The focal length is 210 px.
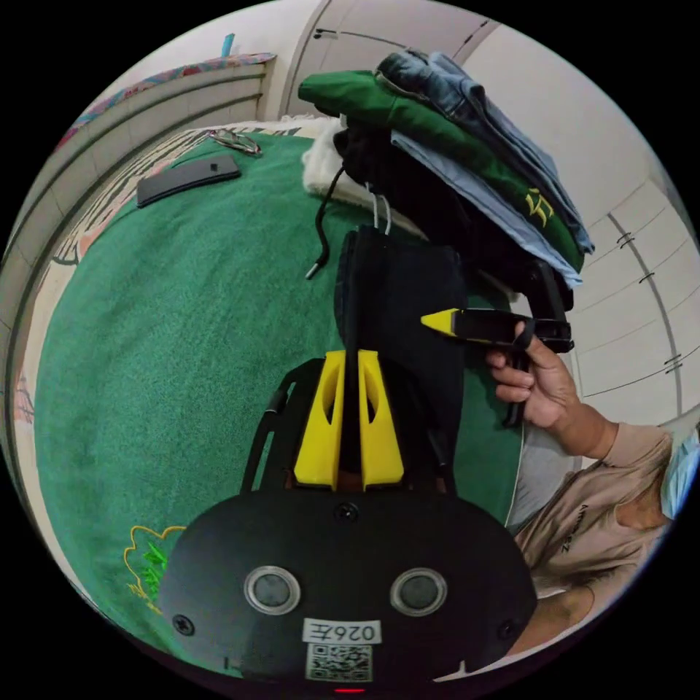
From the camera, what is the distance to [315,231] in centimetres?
23.0

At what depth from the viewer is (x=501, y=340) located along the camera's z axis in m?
0.159

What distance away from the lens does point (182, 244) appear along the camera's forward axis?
17.1 cm

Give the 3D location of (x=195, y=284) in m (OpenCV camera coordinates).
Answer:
(-0.162, -0.074, 0.167)

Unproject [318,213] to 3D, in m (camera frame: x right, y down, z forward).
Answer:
(-0.048, -0.194, 0.237)

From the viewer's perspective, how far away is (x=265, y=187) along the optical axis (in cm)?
22.8

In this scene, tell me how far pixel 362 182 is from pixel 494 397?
375 mm

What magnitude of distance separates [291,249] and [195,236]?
0.409 feet

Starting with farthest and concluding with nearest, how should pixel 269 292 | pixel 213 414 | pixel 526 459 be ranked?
pixel 526 459, pixel 269 292, pixel 213 414

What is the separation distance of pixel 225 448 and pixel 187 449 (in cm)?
3.7

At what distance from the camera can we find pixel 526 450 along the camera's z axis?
251 mm

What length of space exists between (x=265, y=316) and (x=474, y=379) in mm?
265

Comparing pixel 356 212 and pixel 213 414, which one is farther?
pixel 356 212

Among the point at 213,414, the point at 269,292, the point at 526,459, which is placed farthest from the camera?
the point at 526,459

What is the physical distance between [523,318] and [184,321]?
1.050 feet

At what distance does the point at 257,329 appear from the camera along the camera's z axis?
0.583 ft

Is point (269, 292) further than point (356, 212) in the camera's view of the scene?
No

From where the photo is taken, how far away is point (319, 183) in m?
0.233

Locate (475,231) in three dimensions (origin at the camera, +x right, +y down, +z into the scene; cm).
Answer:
(16.5, -16.9, 21.9)

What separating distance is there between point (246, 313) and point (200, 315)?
47mm

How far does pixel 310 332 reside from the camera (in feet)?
0.636

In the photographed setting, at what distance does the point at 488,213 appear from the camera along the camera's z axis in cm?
18.6
